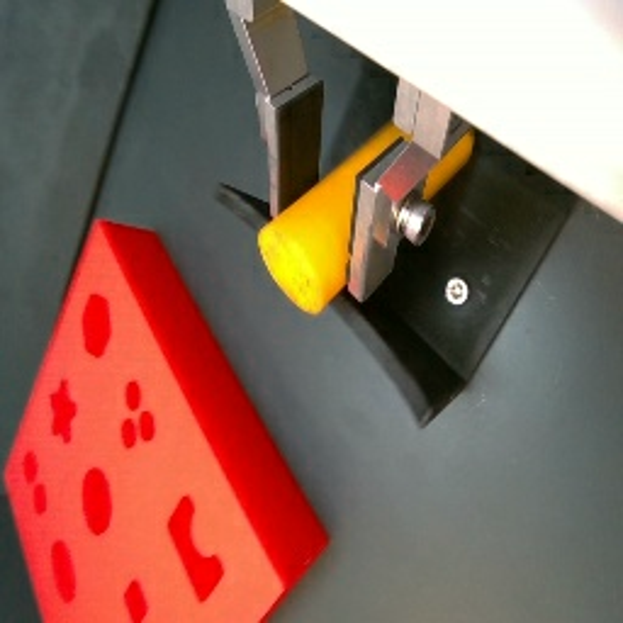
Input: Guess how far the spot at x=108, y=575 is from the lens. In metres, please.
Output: The depth is 0.266 metres.
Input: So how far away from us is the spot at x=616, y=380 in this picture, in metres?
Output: Estimated at 0.159 metres.
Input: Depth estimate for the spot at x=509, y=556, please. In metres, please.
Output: Estimated at 0.178 metres.
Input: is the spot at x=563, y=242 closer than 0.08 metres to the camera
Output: Nope
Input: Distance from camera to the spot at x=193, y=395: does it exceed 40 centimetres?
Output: Nope
